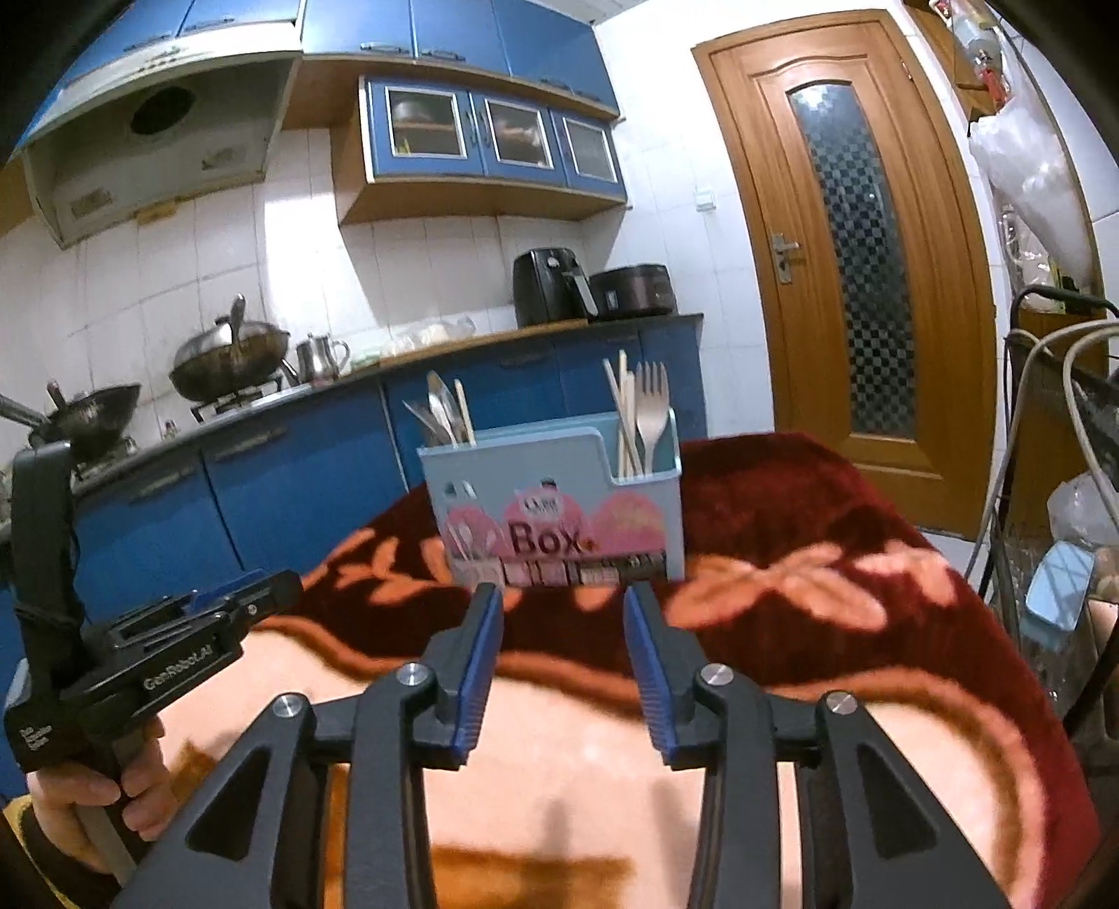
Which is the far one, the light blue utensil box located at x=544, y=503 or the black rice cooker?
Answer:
Probably the black rice cooker.
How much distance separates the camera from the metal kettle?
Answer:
Approximately 1.006 m.
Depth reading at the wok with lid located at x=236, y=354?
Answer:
Around 0.650 m.
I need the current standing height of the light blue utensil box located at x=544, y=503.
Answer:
I'd say 0.106 m.
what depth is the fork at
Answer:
0.313 m.
